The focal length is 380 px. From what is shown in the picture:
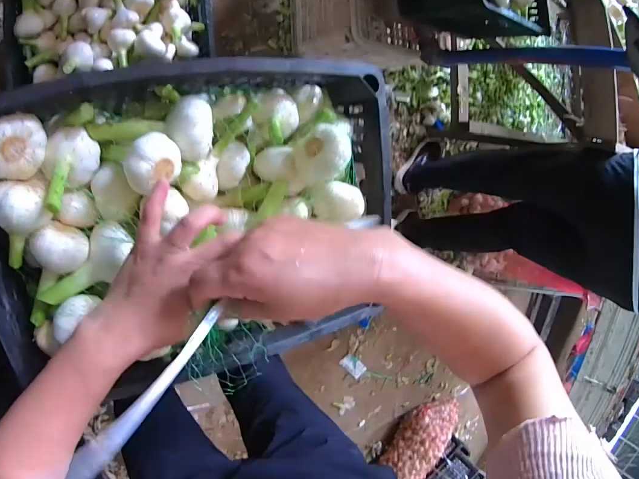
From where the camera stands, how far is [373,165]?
1.417 feet

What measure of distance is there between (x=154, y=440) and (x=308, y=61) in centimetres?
52.1

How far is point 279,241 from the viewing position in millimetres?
220

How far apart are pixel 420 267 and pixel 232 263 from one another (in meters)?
0.120

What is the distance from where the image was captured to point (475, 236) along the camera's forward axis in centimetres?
149.2

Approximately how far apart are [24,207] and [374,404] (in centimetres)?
187.4

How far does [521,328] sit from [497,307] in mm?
35

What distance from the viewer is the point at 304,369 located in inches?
55.41

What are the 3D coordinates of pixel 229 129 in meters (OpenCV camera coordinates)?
(-0.083, -0.105, 0.338)

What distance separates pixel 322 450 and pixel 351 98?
0.479 metres

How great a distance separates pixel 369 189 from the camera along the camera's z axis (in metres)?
0.451

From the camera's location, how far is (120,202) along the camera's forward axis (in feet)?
1.015

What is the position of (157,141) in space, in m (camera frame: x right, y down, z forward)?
(-0.123, -0.078, 0.264)

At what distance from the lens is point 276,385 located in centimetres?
64.6

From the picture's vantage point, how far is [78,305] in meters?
0.271

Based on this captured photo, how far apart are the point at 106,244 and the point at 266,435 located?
16.05 inches

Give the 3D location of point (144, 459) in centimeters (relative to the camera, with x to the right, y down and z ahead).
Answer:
(-23.2, 31.3, 41.5)

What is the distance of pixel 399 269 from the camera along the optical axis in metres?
0.229
